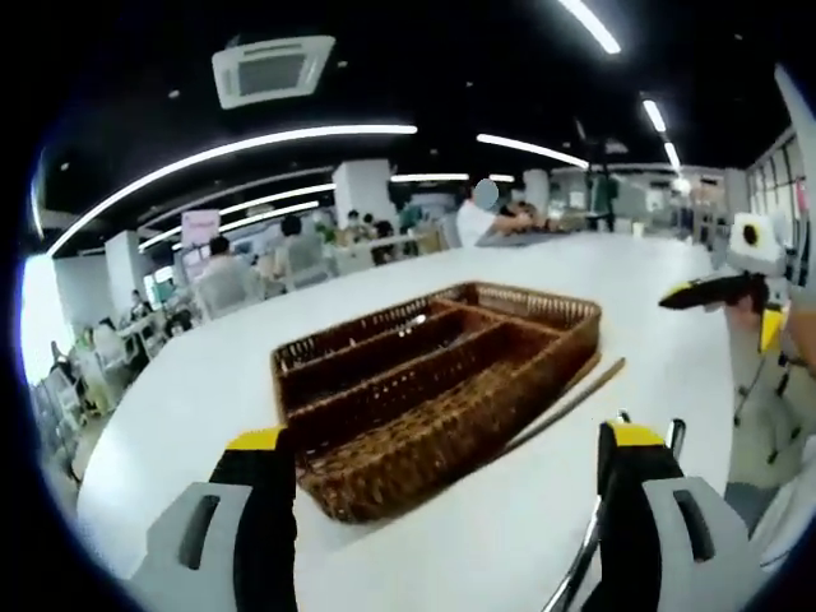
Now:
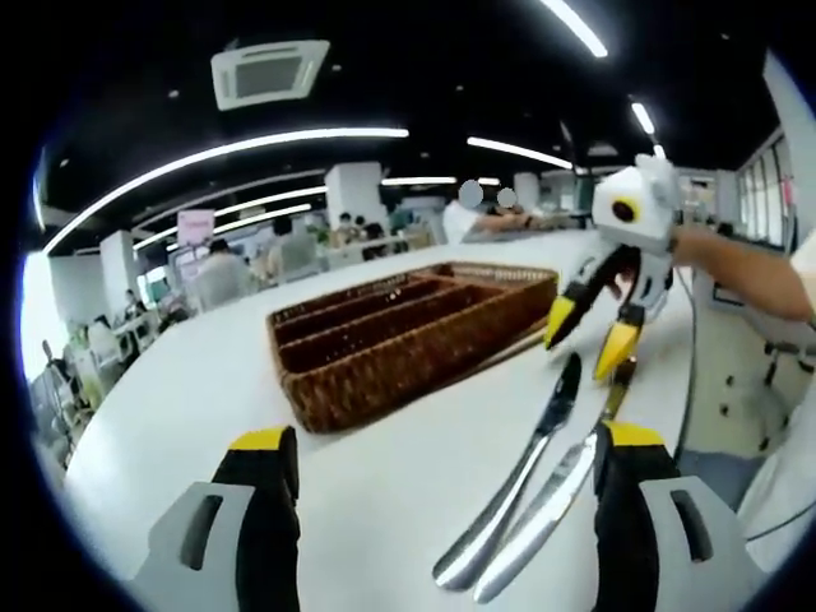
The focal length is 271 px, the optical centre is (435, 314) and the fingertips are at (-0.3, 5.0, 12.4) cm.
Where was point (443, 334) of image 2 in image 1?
[487, 407]
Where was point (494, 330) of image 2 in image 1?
[541, 387]
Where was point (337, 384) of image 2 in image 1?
[366, 483]
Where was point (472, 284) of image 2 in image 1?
[507, 322]
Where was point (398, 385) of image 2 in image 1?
[436, 465]
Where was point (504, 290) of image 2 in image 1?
[548, 334]
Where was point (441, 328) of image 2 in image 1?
[486, 401]
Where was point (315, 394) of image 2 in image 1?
[340, 494]
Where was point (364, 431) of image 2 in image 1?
[398, 523]
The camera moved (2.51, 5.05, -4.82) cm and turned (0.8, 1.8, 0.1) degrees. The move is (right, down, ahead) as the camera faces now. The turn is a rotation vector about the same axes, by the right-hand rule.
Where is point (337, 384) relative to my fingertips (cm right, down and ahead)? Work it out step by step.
Same point in image 1: (366, 483)
Lens distortion: too large to triangulate
Depth by eye ≈ 17.7 cm
Right of the camera ≈ -6.9 cm
Down from the camera ≈ 4.9 cm
Offset = (right, down, depth) − fingertips = (-6.9, 4.9, 17.7) − (-0.3, 5.0, 12.4) = (-6.6, -0.1, 5.3) cm
Between the fingers? no
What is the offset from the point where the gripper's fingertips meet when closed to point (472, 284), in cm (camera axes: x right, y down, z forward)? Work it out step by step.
Same point in image 1: (507, 322)
Lens distortion: small
Without the rotation = (507, 322) rotated by (-0.8, -1.8, -0.1) degrees = (498, 326)
Shift in y = 326 − 284 = 42 px
Pixels from centre = 326 − 314 = 12 px
Depth = (focal length × move down − pixels from centre × move ahead) / shift = (271 × 5.05 − 12 × (-4.82)) / 42 = (1368.55 − (-57.84)) / 42 = 1426.39 / 42 = 34.0 cm
Right of the camera = (x − centre x) × depth / focal length = (472 − 435) × 34.0 / 271 = 4.6 cm
Down from the camera = (y − centre y) × depth / focal length = (284 − 314) × 34.0 / 271 = -3.8 cm
Offset = (right, down, depth) − fingertips = (4.6, -3.8, 34.0) − (-0.3, 5.0, 12.4) = (4.9, -8.8, 21.6) cm
Between the fingers? no
